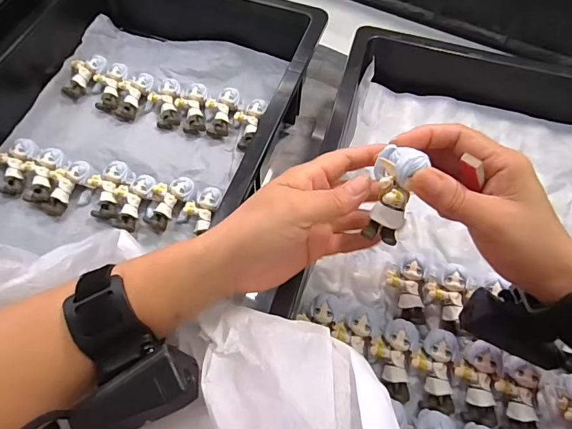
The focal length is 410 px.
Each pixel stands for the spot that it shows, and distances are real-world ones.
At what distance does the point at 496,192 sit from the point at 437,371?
16.0 centimetres

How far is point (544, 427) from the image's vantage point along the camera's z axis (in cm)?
32.4

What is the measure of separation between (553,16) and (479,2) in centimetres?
9.0

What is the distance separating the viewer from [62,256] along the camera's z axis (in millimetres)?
297

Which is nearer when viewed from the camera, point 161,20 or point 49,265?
point 49,265

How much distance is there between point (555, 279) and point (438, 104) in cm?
27.9

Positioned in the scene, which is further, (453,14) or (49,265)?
(453,14)

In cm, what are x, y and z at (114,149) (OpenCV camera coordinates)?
(-19.2, -7.3, 45.6)

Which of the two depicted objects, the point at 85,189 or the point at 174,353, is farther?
the point at 85,189

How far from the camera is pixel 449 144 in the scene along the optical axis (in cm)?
25.6

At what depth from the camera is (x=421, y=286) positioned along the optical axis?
36.9 centimetres

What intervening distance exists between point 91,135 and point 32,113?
0.072 meters

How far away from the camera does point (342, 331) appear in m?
0.338

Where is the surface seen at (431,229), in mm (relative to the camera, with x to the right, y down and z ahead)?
(145, 15, 401)

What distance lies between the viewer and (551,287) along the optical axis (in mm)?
241

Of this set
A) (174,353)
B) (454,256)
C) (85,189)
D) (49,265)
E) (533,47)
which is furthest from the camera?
(533,47)

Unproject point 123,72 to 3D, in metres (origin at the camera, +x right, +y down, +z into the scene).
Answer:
(-0.194, -0.170, 0.488)

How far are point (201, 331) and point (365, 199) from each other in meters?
0.134

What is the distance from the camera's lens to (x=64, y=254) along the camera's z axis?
0.299 metres

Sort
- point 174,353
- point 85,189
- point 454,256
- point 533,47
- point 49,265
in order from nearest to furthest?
point 174,353
point 49,265
point 454,256
point 85,189
point 533,47

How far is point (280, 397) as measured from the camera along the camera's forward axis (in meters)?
0.199

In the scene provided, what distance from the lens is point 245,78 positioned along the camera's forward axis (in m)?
0.507

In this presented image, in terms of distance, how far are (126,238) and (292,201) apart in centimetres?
13.1
